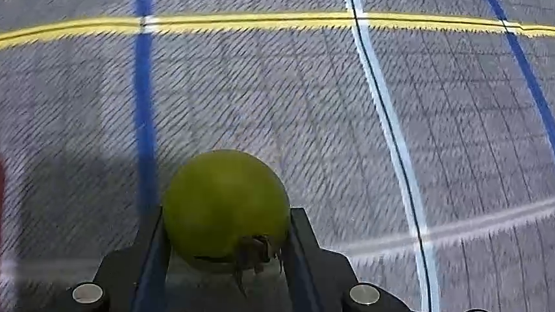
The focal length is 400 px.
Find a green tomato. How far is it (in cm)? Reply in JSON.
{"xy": [227, 206], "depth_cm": 9.3}
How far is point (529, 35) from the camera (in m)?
0.19
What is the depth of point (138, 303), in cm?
7.2
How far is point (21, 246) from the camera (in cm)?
13.4
